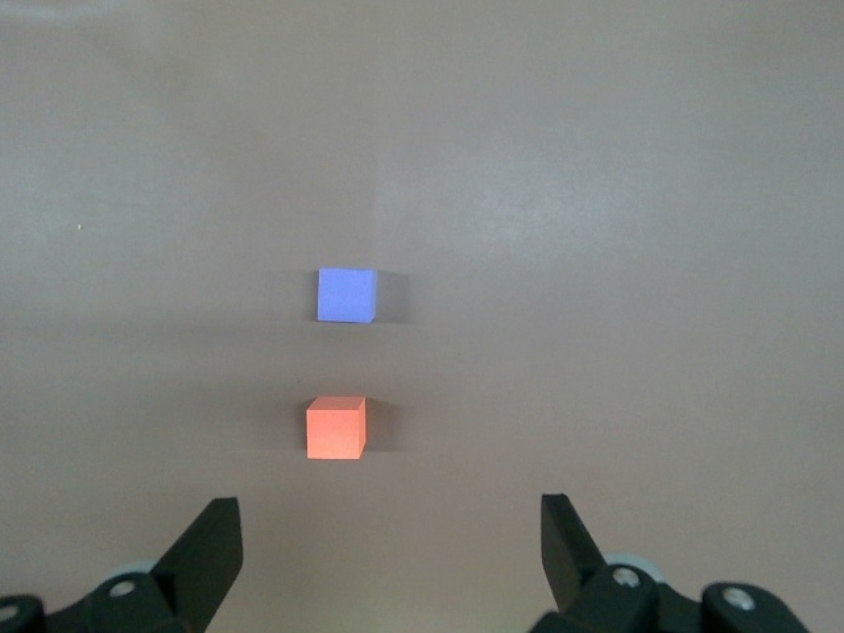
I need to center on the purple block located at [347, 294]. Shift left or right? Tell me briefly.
Pretty sure it's left.

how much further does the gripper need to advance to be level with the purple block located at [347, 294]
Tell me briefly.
Approximately 42.3 cm.

